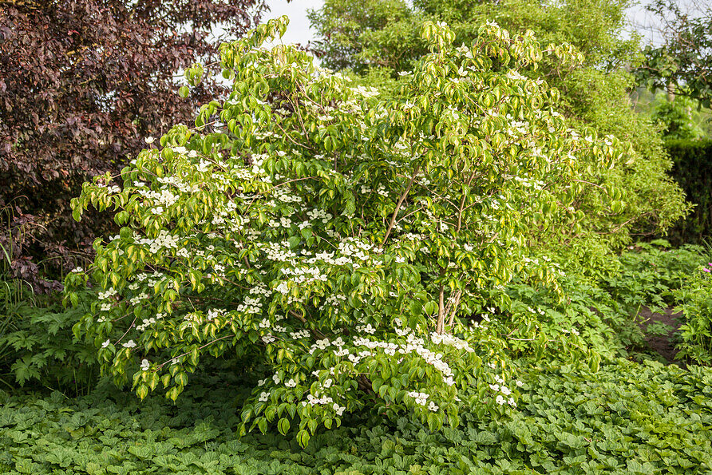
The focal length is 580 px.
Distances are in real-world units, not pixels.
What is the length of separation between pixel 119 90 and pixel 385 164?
268 cm

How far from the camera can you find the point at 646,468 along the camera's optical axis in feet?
9.05

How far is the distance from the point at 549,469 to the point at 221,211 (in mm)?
2074

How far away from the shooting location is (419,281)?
313 centimetres

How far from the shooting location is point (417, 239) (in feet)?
10.6

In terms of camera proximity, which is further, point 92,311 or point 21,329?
point 21,329

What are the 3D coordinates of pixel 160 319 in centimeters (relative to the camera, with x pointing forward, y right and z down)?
(311, -104, 44)

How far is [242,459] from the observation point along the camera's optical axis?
122 inches

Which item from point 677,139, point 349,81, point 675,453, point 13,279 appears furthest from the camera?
point 677,139

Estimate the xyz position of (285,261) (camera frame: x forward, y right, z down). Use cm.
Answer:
(298, -36, 12)

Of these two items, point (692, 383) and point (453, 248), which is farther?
point (692, 383)

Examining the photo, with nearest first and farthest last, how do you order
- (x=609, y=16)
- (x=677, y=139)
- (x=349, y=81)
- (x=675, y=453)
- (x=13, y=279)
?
(x=675, y=453) < (x=349, y=81) < (x=13, y=279) < (x=609, y=16) < (x=677, y=139)

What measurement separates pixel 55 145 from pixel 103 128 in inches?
16.5

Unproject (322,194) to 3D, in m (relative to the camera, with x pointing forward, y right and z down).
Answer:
(3.20, -0.18, -0.24)

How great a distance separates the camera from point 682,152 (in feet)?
30.4

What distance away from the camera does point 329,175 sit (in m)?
3.05

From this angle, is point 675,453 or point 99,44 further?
point 99,44

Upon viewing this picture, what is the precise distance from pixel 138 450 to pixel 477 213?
2.25 metres

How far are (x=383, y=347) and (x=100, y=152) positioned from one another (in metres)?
2.97

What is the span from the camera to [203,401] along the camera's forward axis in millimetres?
3874

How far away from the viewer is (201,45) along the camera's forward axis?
5.18 m

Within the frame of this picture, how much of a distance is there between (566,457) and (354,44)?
7.99 m

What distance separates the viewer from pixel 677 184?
27.2ft
